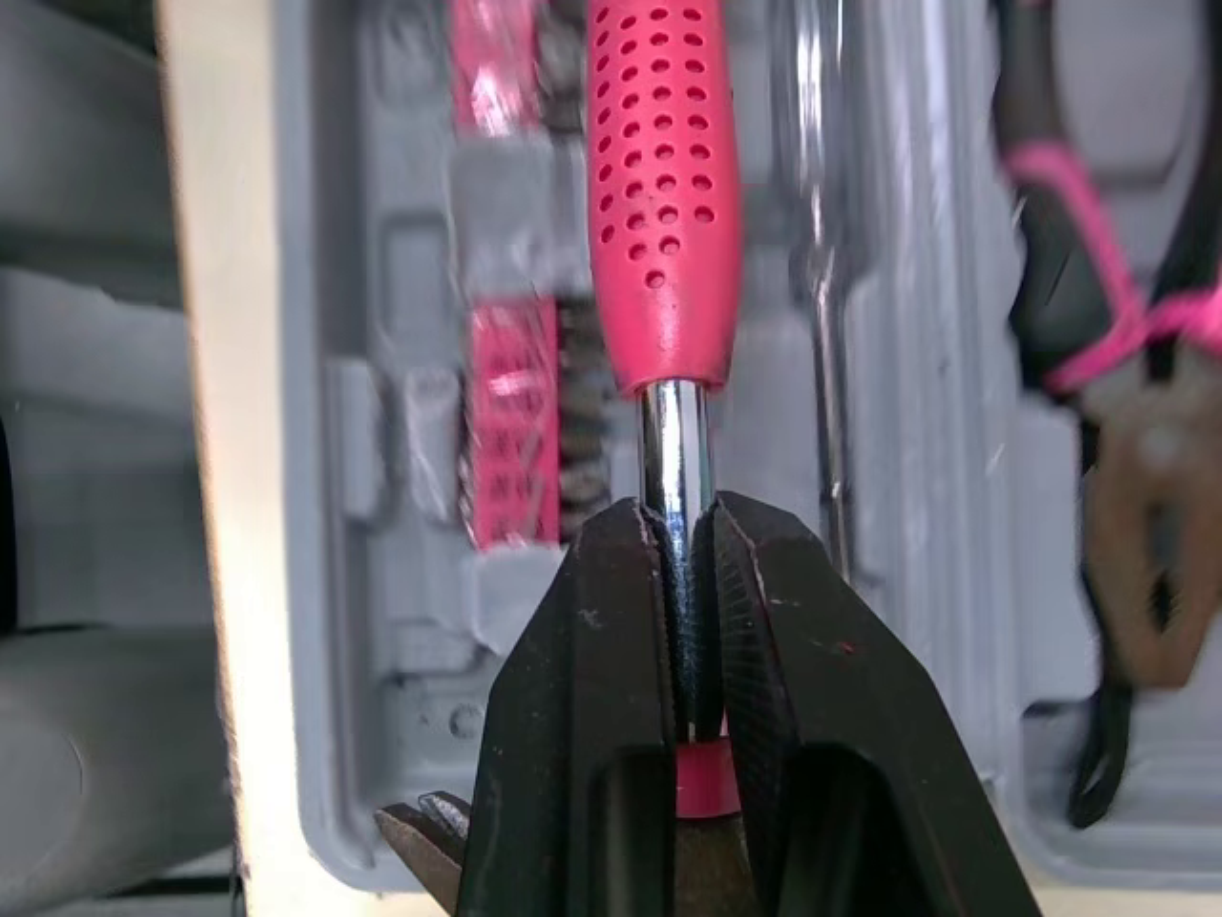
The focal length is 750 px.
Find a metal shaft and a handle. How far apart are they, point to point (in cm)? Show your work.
Metal shaft: at (676, 463), depth ≈ 9.9 cm
Handle: at (663, 157), depth ≈ 11.2 cm
Difference across the image ≈ 4.6 cm
Depth difference = 11.2 - 9.9 = 1.3 cm
Straight-line distance = √(difference across the image² + depth difference²) = √(4.6² + 1.3²) = 4.8 cm
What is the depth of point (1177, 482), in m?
0.134
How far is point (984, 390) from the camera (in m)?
0.136
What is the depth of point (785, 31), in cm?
14.4
